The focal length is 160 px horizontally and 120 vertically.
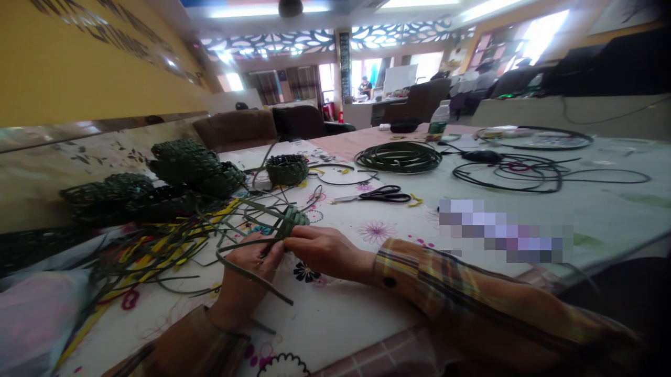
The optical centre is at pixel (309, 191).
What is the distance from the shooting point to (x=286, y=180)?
1.837 feet

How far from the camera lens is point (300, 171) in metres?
0.550

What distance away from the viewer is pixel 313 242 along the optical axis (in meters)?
0.207

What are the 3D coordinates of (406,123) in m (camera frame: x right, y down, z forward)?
(0.598, -0.559, 1.006)

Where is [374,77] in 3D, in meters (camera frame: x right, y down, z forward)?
(2.032, -4.827, 5.158)

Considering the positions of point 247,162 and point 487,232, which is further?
point 247,162

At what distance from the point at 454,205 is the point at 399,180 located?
190mm

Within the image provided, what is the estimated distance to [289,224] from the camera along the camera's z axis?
26.6 centimetres

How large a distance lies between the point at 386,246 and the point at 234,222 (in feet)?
1.317

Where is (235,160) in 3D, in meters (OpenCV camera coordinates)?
(-0.390, -0.217, 0.856)

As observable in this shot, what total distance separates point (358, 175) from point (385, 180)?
9.1 centimetres

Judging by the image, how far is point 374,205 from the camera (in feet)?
1.380

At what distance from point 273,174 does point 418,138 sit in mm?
820

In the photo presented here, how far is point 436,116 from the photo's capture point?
0.722 m

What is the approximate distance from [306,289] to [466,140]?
1.033 meters

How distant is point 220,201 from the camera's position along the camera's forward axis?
561 millimetres

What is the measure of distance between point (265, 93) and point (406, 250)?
246.88 inches

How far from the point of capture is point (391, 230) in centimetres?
34.7

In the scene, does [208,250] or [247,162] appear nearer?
[208,250]

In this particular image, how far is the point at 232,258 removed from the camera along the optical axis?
20.9 centimetres
